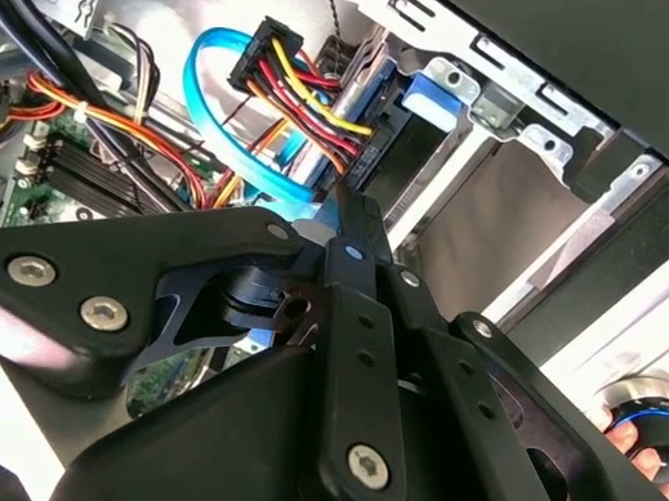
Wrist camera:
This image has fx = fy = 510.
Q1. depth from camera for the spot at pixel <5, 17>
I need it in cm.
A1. around 18.2cm

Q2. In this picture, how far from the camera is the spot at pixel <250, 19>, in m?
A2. around 0.286m

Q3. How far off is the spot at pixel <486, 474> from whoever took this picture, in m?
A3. around 0.072m

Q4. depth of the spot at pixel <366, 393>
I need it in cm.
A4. around 7.7cm

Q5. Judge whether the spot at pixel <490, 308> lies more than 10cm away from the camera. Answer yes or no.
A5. yes

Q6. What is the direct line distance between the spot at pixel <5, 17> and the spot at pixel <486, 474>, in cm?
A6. around 21.6cm

